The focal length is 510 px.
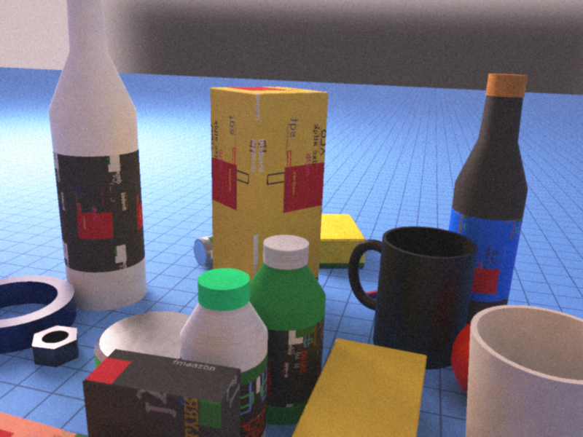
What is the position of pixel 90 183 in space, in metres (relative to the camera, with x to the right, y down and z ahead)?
(-0.179, -0.031, 0.454)

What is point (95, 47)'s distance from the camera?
443 millimetres

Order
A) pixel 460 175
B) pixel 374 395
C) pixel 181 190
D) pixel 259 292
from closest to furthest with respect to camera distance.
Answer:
pixel 374 395, pixel 259 292, pixel 460 175, pixel 181 190

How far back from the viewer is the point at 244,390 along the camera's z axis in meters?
0.294

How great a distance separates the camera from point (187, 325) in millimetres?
298

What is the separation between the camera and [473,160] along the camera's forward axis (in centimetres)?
43.4

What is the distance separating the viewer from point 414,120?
2099 millimetres

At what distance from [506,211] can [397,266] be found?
0.346 ft

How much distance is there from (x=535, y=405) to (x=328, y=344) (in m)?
0.238

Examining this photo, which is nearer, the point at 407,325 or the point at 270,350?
the point at 270,350

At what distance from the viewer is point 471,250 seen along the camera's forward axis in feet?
1.386

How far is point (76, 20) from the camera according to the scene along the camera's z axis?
0.434m

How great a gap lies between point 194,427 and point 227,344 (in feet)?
0.167

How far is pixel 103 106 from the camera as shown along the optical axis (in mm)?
442

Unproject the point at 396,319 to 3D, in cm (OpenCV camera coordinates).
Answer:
(8.5, 8.2, 41.6)

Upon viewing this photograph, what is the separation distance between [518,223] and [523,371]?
0.238m
